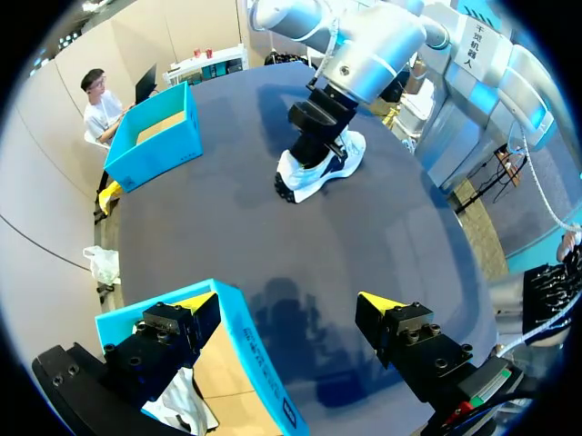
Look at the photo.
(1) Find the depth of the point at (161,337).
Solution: 5.1 cm
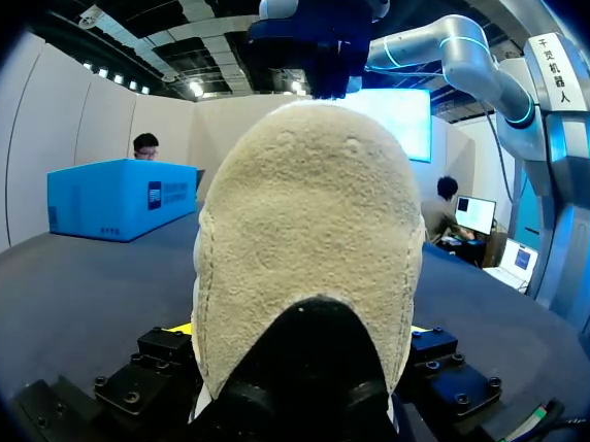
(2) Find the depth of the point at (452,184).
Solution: 173.2 cm
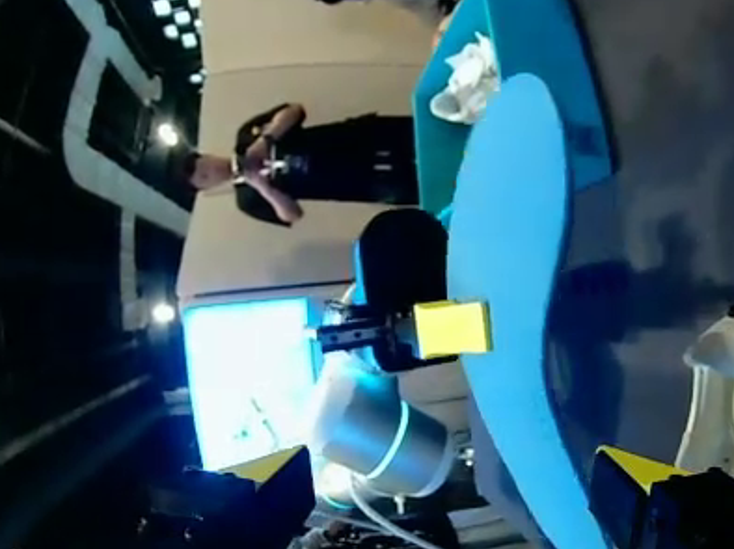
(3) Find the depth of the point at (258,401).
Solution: 178.6 cm
